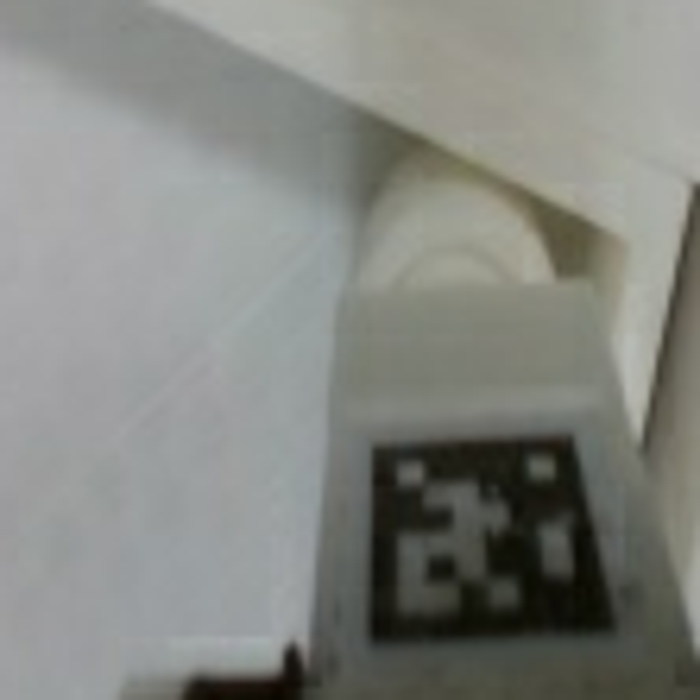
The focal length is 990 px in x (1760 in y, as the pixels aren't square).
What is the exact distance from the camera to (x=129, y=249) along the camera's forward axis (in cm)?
15.9

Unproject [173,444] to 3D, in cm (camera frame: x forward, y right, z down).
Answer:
(16.4, -2.8, 0.8)

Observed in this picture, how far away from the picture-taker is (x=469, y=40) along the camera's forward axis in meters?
0.124

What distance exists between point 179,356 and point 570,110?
6.9cm

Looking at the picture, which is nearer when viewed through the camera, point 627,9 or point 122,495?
point 627,9

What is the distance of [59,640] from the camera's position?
17.2cm

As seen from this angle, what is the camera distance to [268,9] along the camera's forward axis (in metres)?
0.125

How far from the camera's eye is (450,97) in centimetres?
12.5

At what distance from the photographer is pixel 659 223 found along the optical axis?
126 mm

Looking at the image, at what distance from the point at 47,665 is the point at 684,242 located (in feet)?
0.361

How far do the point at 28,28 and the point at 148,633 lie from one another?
0.190 ft

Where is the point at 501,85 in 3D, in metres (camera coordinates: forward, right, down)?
(0.125, 0.019, -0.019)

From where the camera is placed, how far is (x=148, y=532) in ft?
0.548

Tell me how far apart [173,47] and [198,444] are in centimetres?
3.6

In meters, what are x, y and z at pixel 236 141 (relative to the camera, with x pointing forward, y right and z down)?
(0.155, -0.017, -0.018)

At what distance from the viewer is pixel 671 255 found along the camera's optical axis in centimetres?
12.7

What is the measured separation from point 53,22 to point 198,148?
0.079ft

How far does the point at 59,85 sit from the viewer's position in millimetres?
156

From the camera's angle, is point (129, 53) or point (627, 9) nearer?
point (627, 9)
